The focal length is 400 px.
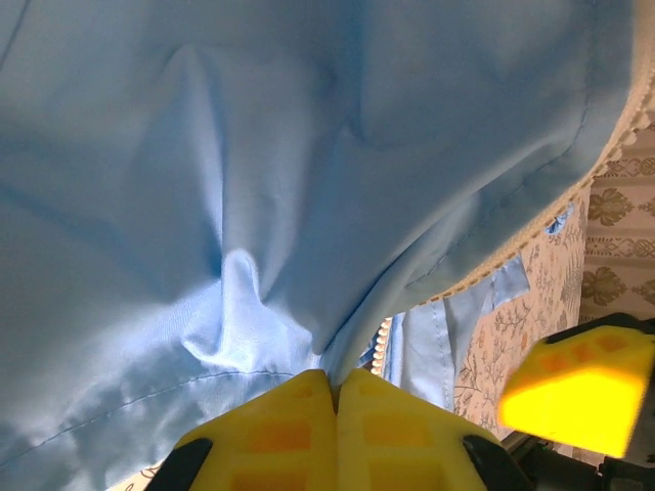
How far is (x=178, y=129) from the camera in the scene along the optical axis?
12.1 cm

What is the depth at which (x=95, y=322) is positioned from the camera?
107 mm

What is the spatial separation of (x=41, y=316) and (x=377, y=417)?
86 mm

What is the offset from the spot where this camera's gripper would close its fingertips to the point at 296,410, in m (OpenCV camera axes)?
(-0.008, -0.004, -0.021)

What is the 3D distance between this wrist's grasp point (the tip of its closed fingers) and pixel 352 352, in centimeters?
1.0

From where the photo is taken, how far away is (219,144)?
12.8cm

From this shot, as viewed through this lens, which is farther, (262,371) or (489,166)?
(262,371)

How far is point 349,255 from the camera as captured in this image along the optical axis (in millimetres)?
120

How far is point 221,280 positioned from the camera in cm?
13.1

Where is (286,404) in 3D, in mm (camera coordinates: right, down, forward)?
(-8, 30, 75)

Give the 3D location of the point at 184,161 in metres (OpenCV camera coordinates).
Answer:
(-0.045, -0.026, 0.122)

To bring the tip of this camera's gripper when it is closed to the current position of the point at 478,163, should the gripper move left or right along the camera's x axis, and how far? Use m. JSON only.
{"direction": "right", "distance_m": 0.043}

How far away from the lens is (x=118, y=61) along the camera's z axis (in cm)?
10.8

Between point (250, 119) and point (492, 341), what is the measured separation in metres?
0.30

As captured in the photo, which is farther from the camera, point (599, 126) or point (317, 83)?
point (317, 83)

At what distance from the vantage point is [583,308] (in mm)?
699

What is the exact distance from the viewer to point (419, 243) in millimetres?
116

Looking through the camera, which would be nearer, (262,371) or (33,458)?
(33,458)

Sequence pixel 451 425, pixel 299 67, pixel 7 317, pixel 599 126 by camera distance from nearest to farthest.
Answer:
pixel 451 425 < pixel 7 317 < pixel 599 126 < pixel 299 67

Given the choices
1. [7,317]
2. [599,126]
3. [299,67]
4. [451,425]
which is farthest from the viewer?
[299,67]

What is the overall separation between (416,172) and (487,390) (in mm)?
292

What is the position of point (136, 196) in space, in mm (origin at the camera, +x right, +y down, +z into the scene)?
(-56, -14, 114)

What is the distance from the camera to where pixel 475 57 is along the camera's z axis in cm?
13.5

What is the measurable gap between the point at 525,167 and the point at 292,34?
9.3 centimetres

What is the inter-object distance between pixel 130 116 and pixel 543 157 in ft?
0.40

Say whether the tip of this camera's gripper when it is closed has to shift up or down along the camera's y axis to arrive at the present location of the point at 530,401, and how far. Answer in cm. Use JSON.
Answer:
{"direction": "down", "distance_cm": 2.7}

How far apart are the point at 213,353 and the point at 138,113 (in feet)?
0.26
